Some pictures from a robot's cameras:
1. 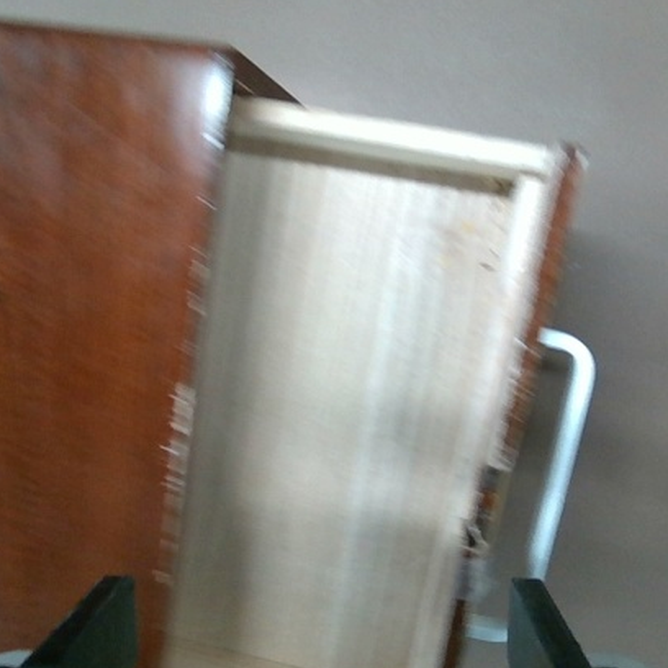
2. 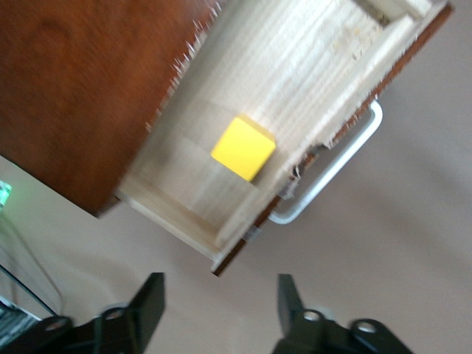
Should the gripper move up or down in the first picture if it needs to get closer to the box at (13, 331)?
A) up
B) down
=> A
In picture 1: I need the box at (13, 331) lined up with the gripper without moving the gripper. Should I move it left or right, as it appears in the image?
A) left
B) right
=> B
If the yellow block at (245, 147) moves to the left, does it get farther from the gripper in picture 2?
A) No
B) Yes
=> A
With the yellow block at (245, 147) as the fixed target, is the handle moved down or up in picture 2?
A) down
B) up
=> B
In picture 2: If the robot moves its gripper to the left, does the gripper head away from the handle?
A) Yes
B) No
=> A
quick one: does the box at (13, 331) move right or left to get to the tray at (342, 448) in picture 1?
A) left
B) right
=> B
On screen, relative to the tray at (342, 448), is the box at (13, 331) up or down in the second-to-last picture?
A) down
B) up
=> B
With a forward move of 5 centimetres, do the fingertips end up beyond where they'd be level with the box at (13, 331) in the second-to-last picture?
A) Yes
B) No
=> B
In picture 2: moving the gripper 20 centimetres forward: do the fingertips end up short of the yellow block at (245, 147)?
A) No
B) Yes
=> A
